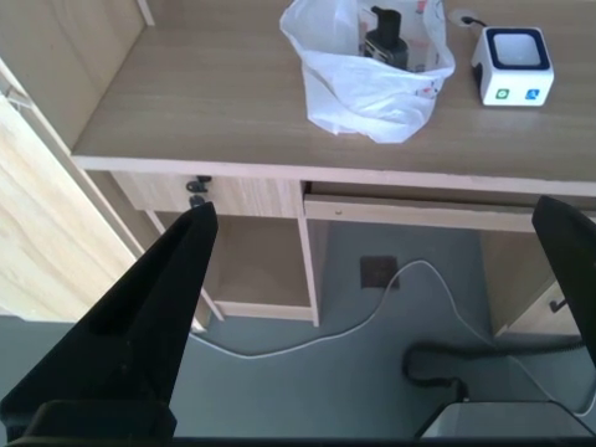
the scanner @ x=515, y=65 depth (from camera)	56 centimeters
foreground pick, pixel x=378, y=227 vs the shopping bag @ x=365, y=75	the shopping bag @ x=365, y=75
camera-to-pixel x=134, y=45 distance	73 centimeters
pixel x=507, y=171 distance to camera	52 centimeters
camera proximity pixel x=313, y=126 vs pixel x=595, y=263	pixel x=595, y=263
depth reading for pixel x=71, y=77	58 centimeters
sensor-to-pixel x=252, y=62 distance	69 centimeters
